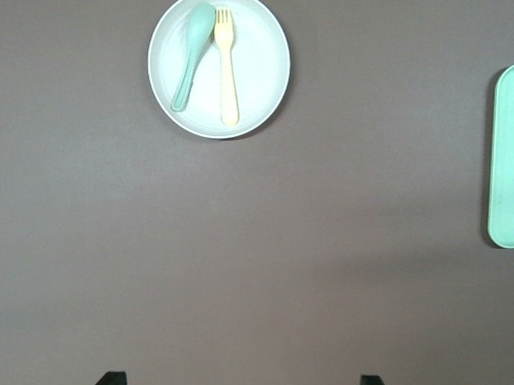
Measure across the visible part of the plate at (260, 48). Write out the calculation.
True size ≈ 20.0 cm
Opposite edges: (148, 69), (290, 69)
Size in the image = 290 - 148 = 142 px
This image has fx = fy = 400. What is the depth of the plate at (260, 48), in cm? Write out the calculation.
Depth = focal length · true size / size in the image = 400 · 20.0 / 142 = 56.3 cm
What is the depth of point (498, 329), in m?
0.630
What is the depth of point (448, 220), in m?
0.601
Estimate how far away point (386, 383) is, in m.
0.651
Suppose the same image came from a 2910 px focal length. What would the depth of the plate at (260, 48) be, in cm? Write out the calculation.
Depth = focal length · true size / size in the image = 2910 · 20.0 / 142 = 409.9 cm
